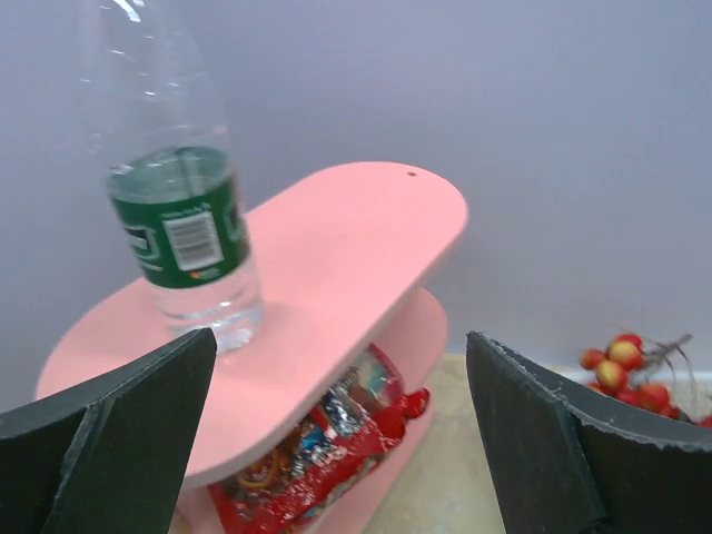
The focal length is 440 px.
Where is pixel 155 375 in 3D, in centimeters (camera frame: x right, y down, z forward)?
(-5.1, 2.6, 10.6)

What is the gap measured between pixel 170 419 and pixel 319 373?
6.22 inches

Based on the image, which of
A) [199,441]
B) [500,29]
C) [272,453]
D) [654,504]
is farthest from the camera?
[500,29]

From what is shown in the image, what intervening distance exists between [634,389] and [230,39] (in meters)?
0.66

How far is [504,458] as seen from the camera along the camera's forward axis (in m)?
0.11

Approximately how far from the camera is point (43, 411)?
8.1cm

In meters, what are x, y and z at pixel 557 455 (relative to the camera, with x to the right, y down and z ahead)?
(0.038, 0.036, 0.083)

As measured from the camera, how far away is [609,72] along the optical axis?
44.1 centimetres

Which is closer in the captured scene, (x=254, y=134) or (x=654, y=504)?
(x=654, y=504)

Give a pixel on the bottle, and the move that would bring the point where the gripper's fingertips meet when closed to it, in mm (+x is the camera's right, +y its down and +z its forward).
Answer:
(179, 223), offset (-82, -48, 65)

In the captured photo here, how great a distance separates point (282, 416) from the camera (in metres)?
0.25

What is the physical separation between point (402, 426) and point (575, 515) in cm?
30.8

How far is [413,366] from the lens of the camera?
476mm

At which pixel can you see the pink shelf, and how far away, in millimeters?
(356,234), 379 millimeters

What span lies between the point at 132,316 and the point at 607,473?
0.32 metres

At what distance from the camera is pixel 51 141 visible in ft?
1.22

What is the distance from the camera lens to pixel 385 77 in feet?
1.59

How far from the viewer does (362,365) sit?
40.6 centimetres

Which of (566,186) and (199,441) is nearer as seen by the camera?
(199,441)
